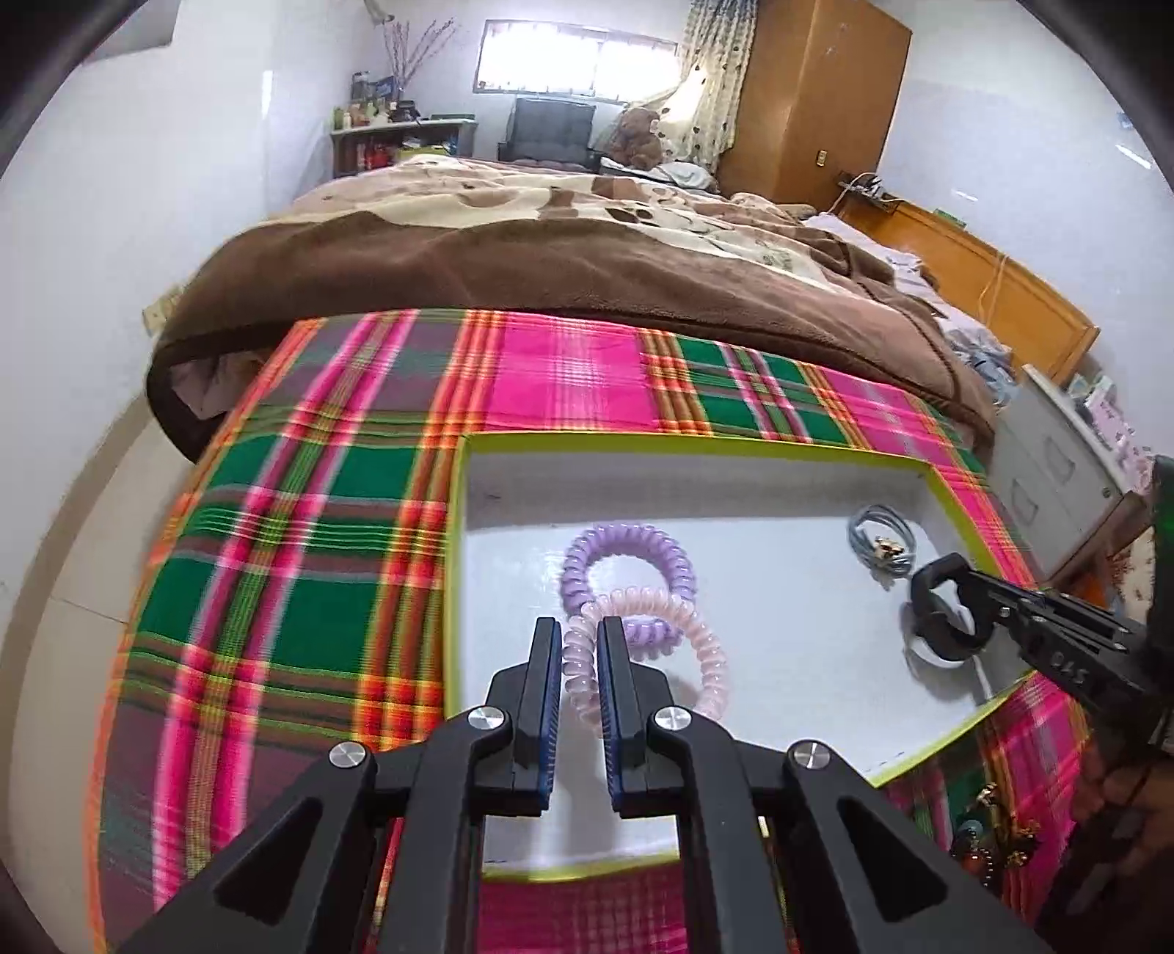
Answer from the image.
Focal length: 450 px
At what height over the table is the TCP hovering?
2.6 cm.
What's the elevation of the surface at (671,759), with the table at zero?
6.8 cm.
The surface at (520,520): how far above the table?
0.0 cm.
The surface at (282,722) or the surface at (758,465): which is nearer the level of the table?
The surface at (282,722).
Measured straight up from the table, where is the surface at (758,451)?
2.7 cm.
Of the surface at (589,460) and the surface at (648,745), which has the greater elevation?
The surface at (648,745).
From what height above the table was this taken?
14.6 cm.
